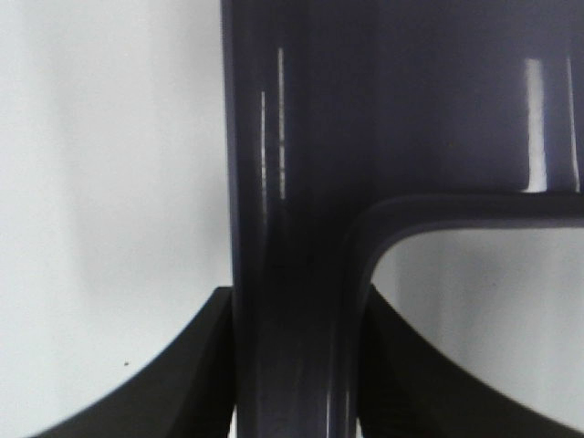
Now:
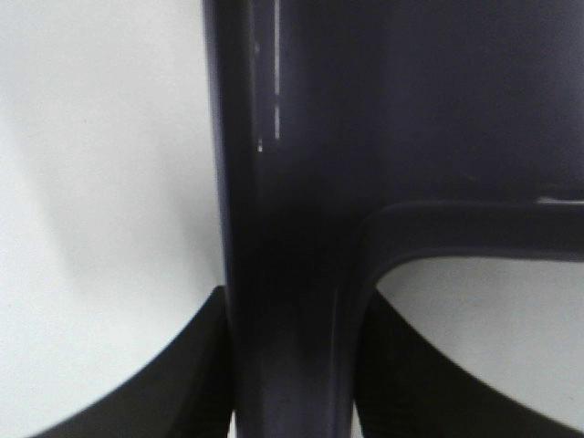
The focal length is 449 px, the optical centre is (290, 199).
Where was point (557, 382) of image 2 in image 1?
out of view
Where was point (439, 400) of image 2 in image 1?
on the gripper
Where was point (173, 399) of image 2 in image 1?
on the gripper
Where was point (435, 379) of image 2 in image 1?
on the gripper
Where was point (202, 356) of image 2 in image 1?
on the gripper
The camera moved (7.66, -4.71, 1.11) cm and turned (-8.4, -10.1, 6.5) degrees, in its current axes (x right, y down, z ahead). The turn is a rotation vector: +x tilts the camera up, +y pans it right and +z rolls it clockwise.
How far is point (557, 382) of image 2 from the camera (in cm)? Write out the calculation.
Same point in image 1: out of view, so can't triangulate
Estimated depth ≈ 14.0 cm
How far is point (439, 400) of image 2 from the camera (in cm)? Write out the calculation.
Same point in image 1: it moves with the camera, so can't triangulate
Estimated depth ≈ 7.1 cm
